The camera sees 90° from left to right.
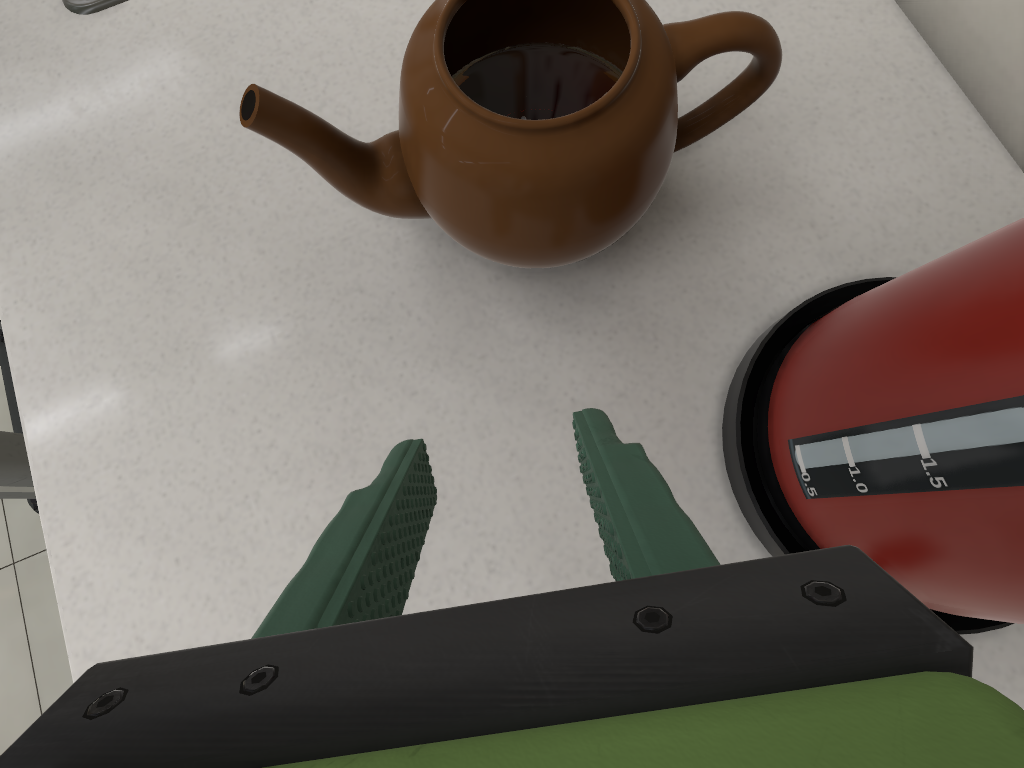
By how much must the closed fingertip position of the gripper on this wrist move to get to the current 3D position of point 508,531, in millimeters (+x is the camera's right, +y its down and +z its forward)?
(1, 56, 99)

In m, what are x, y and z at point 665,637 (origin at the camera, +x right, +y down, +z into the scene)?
(0.018, 0.030, 0.060)

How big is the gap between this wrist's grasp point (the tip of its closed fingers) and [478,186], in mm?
116

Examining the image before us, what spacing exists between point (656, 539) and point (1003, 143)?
39.7 centimetres

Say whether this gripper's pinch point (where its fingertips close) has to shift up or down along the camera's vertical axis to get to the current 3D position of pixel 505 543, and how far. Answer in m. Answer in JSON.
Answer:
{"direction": "down", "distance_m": 0.062}

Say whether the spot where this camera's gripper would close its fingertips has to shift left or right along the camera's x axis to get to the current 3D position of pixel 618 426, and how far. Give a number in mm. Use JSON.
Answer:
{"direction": "right", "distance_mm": 64}

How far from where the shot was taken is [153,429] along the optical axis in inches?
12.00

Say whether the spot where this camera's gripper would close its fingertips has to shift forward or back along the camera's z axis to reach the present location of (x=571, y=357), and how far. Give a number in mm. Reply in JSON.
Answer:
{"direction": "forward", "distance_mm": 118}

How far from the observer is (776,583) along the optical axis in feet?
0.214

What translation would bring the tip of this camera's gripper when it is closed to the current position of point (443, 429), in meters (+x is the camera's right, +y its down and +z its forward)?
(-0.036, 0.001, 0.113)

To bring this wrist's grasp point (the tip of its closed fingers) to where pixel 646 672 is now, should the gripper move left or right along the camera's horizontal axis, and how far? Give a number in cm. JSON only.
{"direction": "right", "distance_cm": 1.8}

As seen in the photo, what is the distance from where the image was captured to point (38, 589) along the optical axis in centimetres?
118.1

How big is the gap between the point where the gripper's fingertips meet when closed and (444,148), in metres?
0.132

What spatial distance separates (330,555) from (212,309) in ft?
0.874

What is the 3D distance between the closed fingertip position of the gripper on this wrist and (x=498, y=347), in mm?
131

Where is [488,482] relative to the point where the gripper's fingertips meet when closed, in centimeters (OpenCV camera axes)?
(-1.0, 3.0, 10.5)

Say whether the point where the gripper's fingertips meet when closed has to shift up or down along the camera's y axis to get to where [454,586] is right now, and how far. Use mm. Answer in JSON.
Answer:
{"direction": "down", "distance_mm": 84}

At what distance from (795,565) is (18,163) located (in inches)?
19.65

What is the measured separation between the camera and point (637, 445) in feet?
0.460

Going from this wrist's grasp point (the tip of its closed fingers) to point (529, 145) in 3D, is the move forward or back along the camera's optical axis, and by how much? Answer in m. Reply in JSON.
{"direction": "forward", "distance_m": 0.024}
